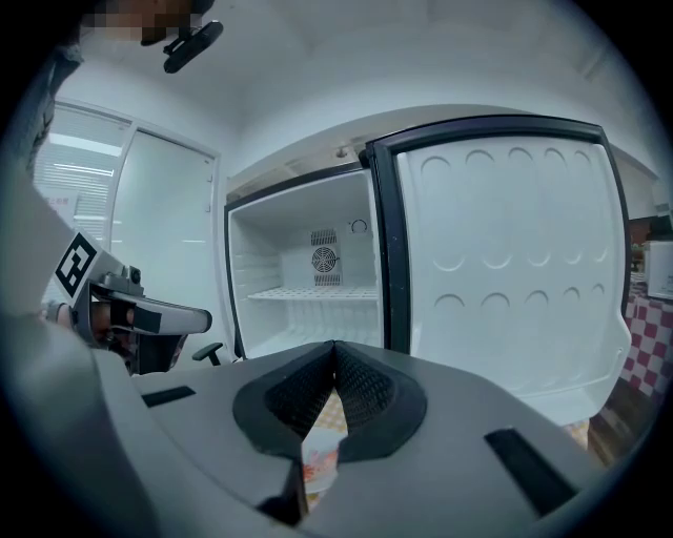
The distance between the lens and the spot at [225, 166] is 138 cm.
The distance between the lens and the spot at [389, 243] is 20 cm.
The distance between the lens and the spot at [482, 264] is 15 cm.
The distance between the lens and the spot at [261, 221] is 43 cm.
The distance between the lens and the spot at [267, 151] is 127 cm.
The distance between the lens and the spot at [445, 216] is 17 cm.
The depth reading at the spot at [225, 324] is 133 cm.
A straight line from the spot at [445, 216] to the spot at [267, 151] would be 172 cm long.
